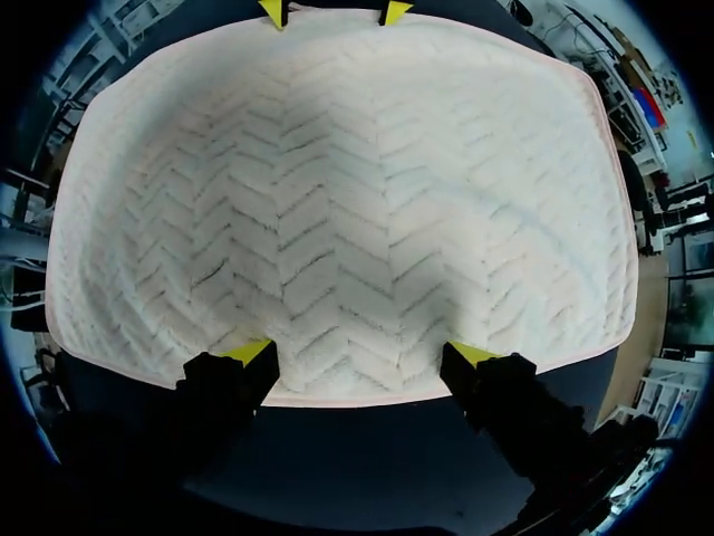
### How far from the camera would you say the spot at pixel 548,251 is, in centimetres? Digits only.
11.3

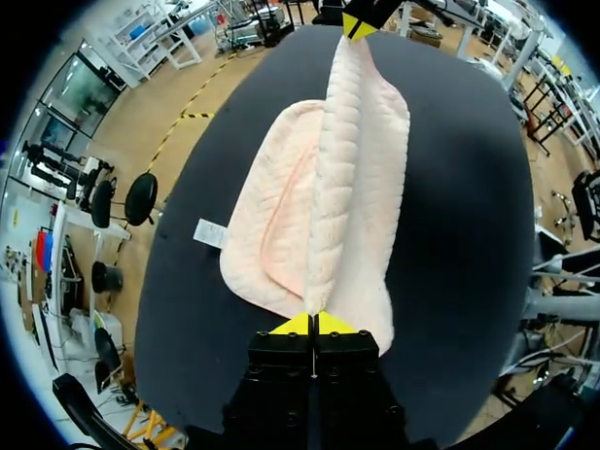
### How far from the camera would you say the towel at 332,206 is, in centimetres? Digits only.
13.6

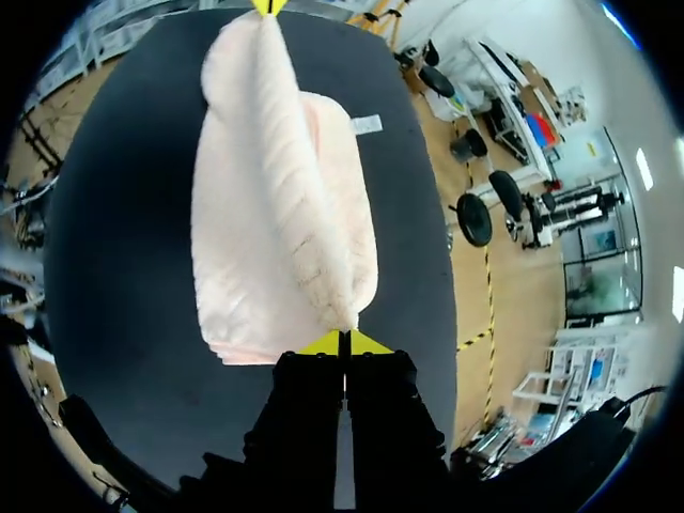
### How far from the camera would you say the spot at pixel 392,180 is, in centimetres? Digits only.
33.3

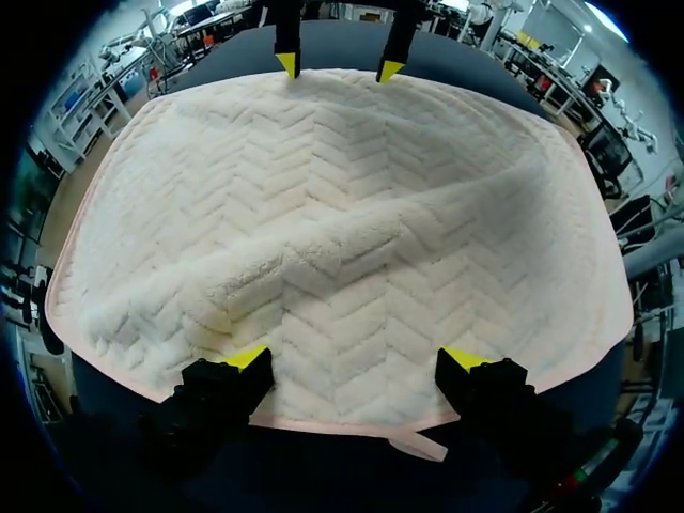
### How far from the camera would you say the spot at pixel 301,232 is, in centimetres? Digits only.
11.3

